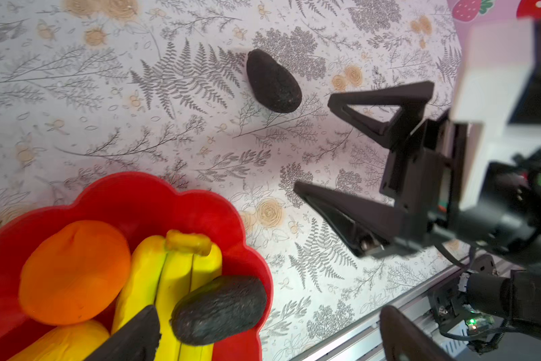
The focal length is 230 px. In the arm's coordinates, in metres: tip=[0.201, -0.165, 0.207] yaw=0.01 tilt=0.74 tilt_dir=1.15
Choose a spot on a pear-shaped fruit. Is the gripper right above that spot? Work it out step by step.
Pear-shaped fruit: at (51, 352)
Where the gripper would land: (217, 266)
Gap right in the picture ~ -0.121 m
Gap up in the picture ~ -0.049 m
Picture right, in the arm's axes = (cos(yaw), sin(yaw)) = (cos(0.01), sin(0.01)) = (1.000, 0.010)
Picture up, in the arm's axes = (-sin(yaw), cos(yaw)) = (-0.010, 1.000)
Move = gap right * picture right + gap up * picture up = -0.121 * (1.000, 0.010) + (-0.049) * (-0.010, 1.000) = (-0.121, -0.050) m
Goal = tip + move = (0.201, -0.165) + (-0.121, -0.050) = (0.080, -0.215) m
Length of the move = sqrt((-0.121)**2 + (-0.050)**2) = 0.131 m
Lined up (within 0.02 m)? 0.131 >= 0.02, so no
